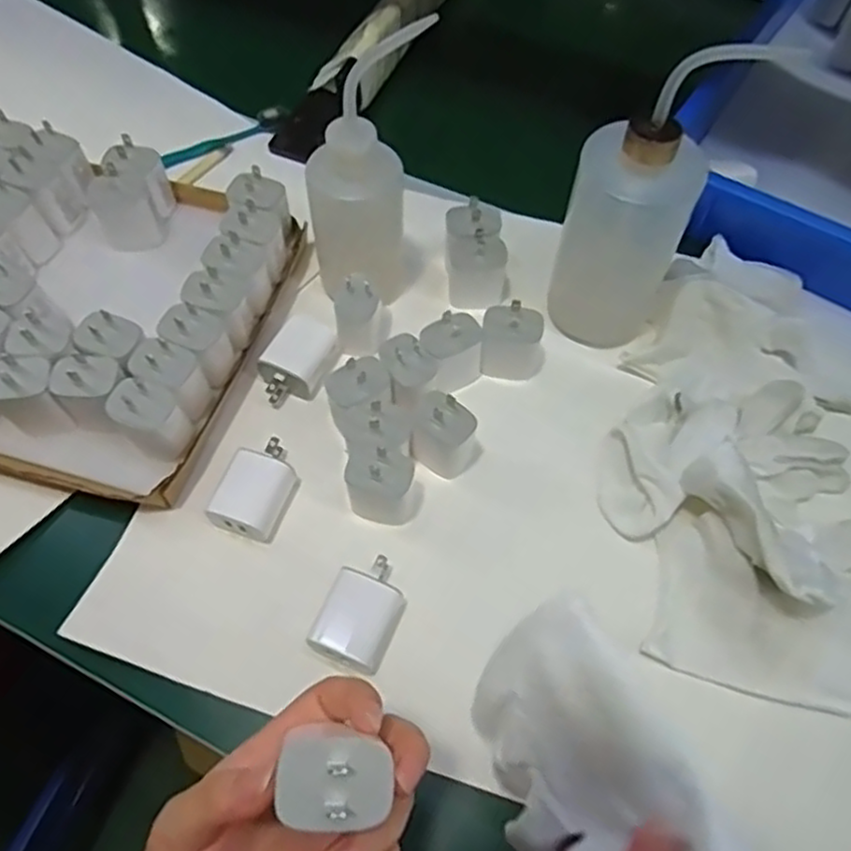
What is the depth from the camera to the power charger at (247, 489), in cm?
45.8
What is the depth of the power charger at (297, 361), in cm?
50.5
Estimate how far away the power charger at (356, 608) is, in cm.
41.7
